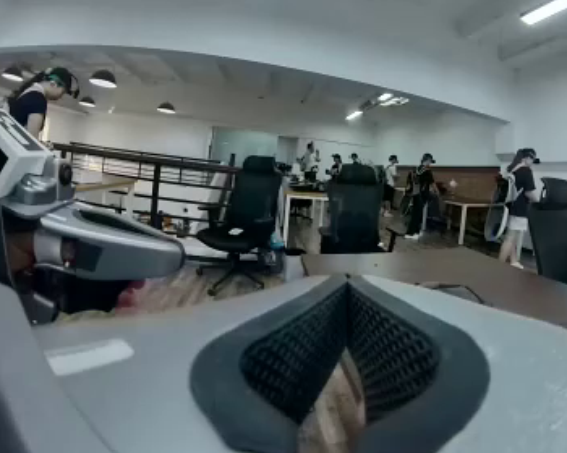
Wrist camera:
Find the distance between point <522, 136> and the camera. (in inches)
Around 92.4 in.

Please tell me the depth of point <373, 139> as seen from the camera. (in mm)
It's about 4503 mm away.

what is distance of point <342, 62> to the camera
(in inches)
Point <342, 62> sits about 84.2 in away.

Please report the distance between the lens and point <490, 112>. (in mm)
Depth: 2339 mm.

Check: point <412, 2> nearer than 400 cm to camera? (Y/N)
Y

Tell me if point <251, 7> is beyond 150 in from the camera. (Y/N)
N

